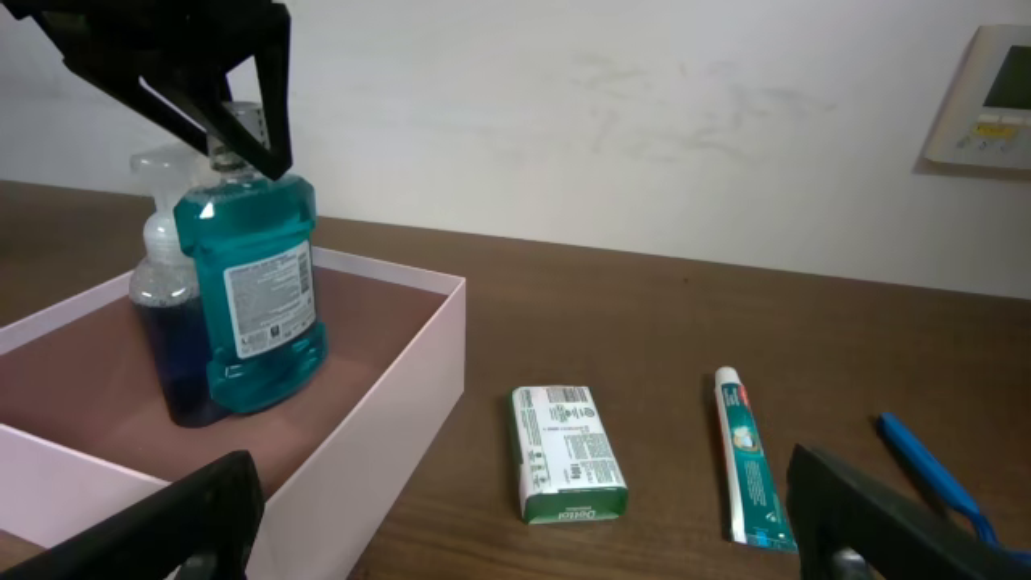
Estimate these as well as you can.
Q: Ignore everything else; how wide is the green-and-white carton located at (571, 477)? Tell me briefly.
A: Close to 0.054 m.
Q: Checking: how far is the bottle located at (245, 218) from my camera right now? Tell me briefly.
A: Somewhere near 0.266 m.
Q: Estimate how far from the lens the green-and-white carton located at (571, 477) is. Tell me briefly.
A: 0.281 m or so.
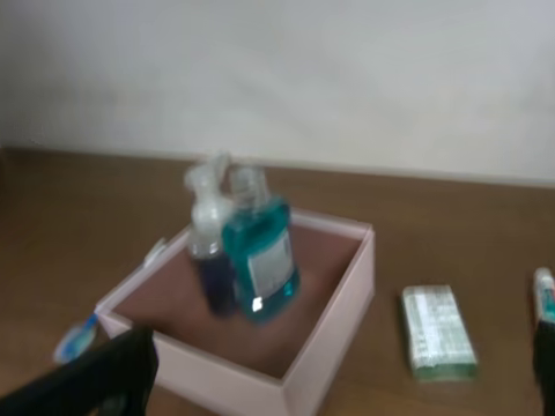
Q: Ignore everything else; how wide is the bottle located at (258, 246)? Tell me briefly.
A: Close to 0.069 m.
Q: Checking: how far is the bottle located at (258, 246) from my camera right now? Tell me briefly.
A: Somewhere near 0.361 m.
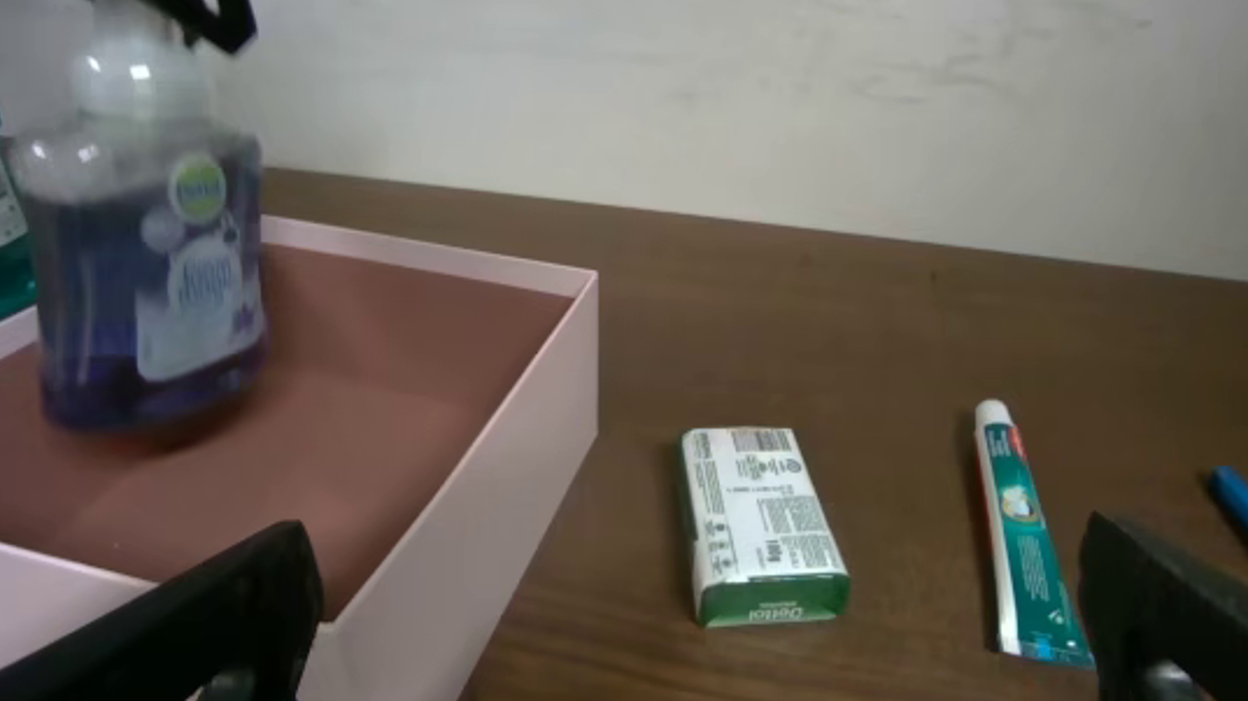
Q: Checking: how far is the green-and-white carton located at (767, 560) from my camera right now? Tell me briefly.
A: Somewhere near 0.280 m.
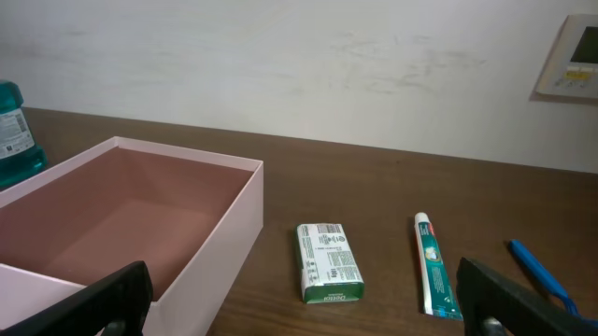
Q: Checking: how far is the teal Listerine mouthwash bottle from my camera right now? Tell me briefly.
A: Somewhere near 0.448 m.
